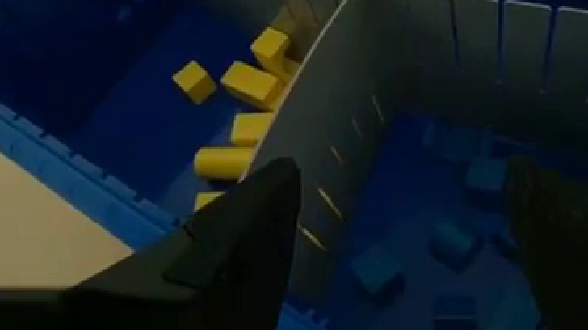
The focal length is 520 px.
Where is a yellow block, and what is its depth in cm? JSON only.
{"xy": [191, 78], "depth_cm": 56.2}
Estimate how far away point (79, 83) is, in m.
0.560
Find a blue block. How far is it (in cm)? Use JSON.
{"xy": [454, 304], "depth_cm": 40.1}
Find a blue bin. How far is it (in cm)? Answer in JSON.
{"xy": [44, 42], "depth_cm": 51.4}
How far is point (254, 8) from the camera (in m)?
0.523
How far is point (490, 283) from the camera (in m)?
0.405
